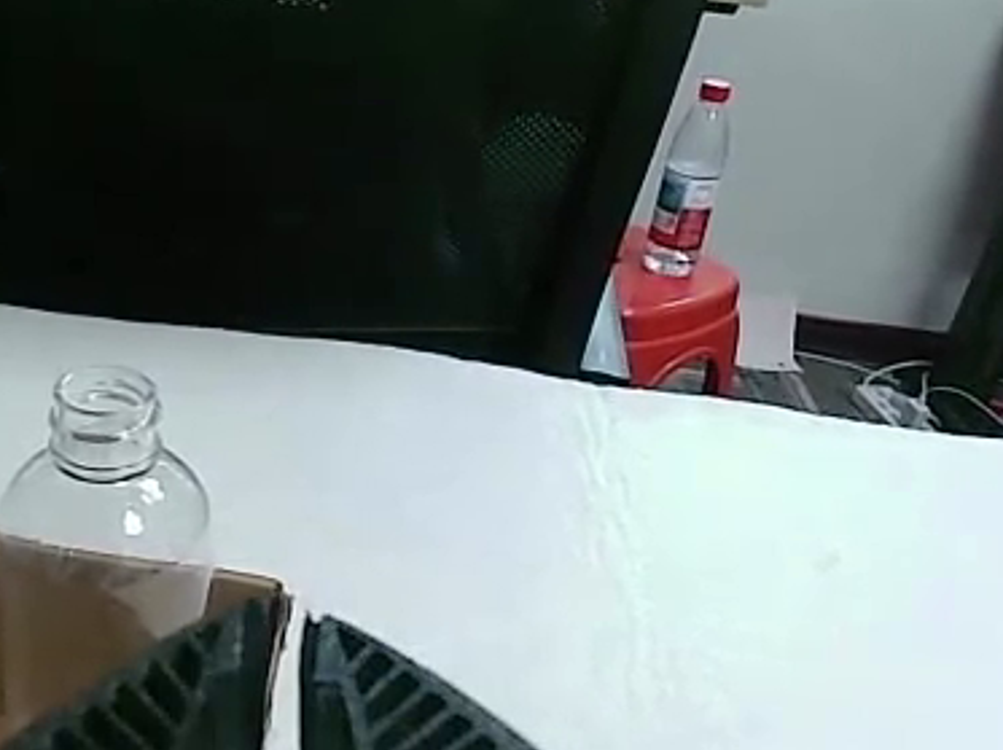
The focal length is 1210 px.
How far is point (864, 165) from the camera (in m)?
2.018
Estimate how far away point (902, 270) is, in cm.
210.9
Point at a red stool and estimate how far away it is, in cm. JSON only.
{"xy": [676, 321], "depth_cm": 138.5}
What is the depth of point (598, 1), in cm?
50.4
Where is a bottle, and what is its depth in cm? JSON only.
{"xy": [700, 141], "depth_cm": 132.9}
